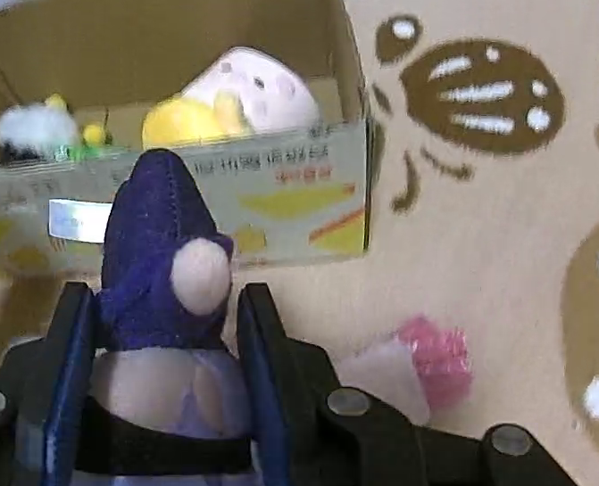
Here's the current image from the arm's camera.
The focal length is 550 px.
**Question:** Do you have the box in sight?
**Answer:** Yes

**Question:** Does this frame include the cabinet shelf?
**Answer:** No

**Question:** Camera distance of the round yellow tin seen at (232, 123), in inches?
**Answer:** I don't see a round yellow tin.

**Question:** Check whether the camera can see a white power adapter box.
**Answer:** No

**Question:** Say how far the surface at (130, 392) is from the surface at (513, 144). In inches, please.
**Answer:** 12.0 inches or so.

